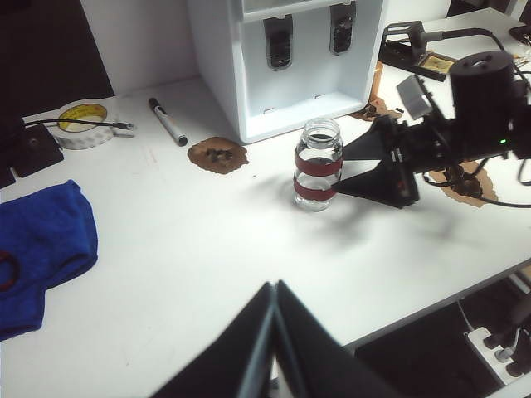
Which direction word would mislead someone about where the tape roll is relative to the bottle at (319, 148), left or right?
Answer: right
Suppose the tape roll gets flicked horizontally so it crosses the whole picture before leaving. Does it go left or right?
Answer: right
